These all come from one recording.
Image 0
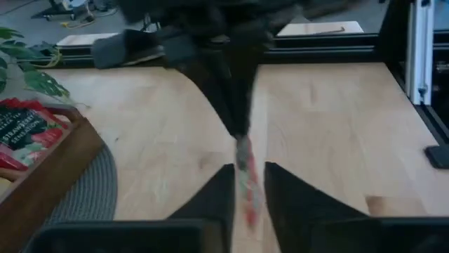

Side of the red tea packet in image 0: left.
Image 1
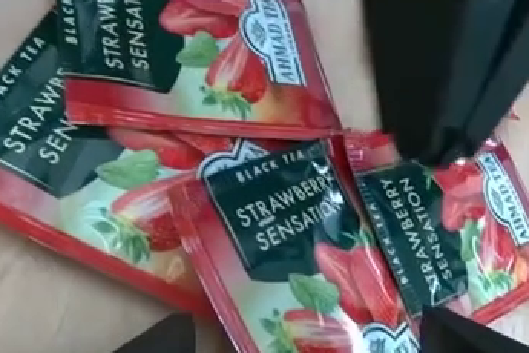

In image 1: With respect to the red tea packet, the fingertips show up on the left side of the frame.
